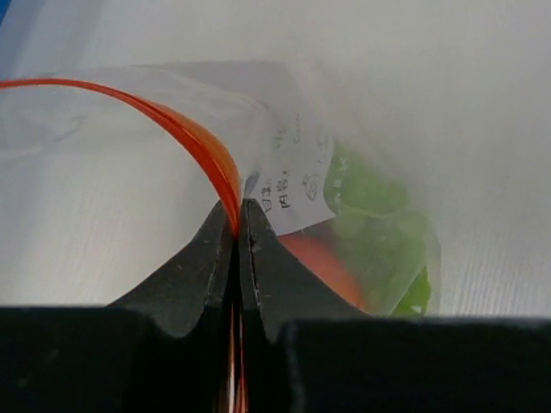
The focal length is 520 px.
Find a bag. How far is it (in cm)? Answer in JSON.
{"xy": [48, 193], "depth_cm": 41.4}
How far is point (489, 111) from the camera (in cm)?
35.8
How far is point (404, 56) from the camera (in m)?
0.379
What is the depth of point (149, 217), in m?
0.393
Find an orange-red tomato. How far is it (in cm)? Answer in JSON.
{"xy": [313, 253], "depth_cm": 32.3}
